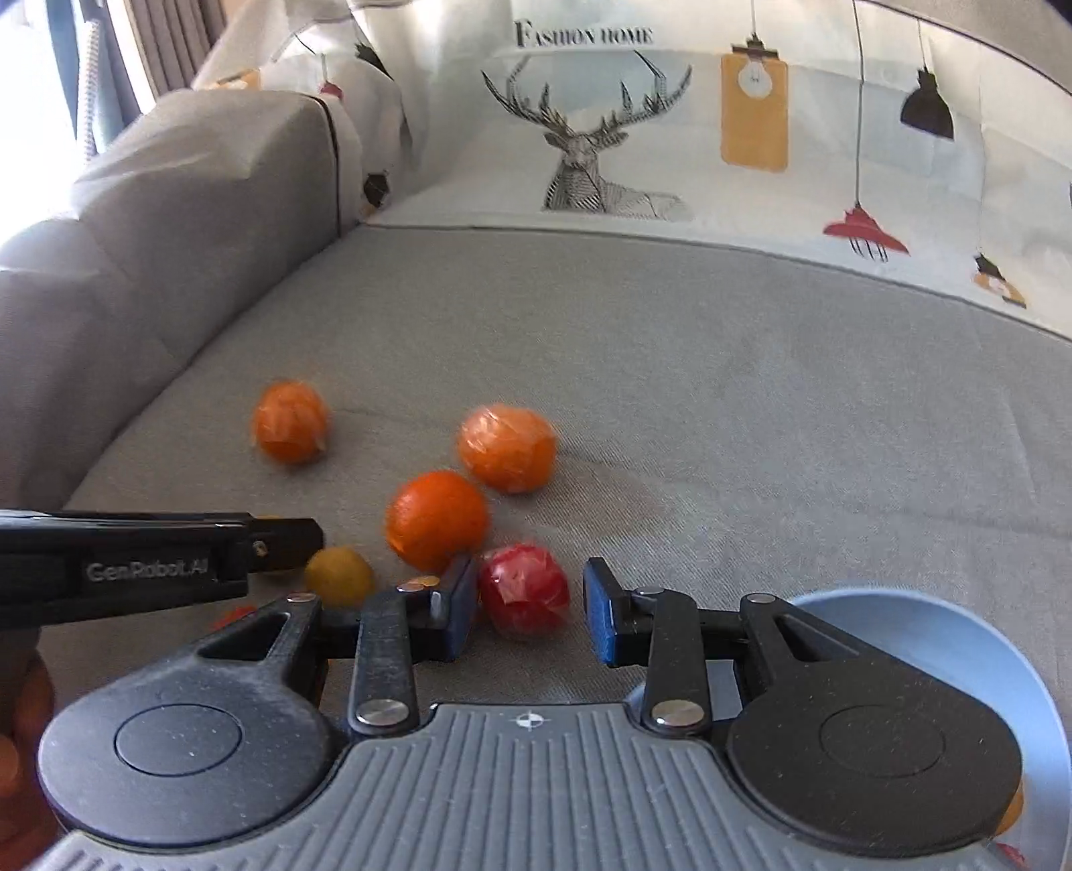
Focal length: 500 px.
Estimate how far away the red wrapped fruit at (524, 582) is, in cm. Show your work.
Real size ≈ 2.7 cm
Edges: (523, 635), (526, 543)
Size in the image = √((526 − 523)² + (635 − 543)²) = 92 px
Distance from the camera = focal length × real size / size in the image = 500 × 2.7 / 92 = 14.7 cm
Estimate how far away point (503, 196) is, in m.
0.40
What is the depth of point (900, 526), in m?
0.17
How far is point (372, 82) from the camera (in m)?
0.36
